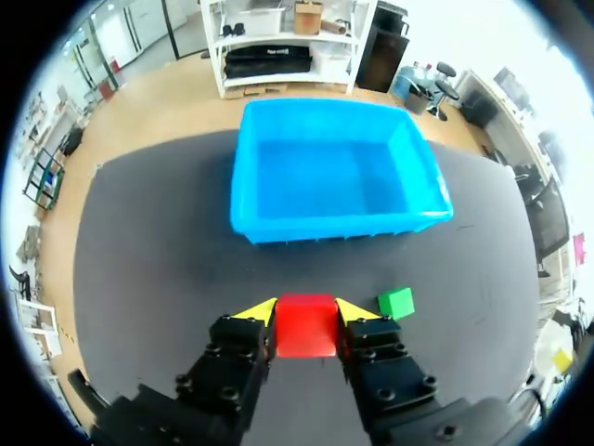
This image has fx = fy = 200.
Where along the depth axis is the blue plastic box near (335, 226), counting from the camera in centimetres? Around 15.8 cm
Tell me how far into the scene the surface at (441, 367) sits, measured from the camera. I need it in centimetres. Around 17.7 cm
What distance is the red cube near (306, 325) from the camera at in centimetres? Around 9.4 cm
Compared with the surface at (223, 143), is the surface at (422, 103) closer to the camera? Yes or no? No
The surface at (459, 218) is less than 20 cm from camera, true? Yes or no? No
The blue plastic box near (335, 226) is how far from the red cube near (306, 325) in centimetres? Around 8.6 cm
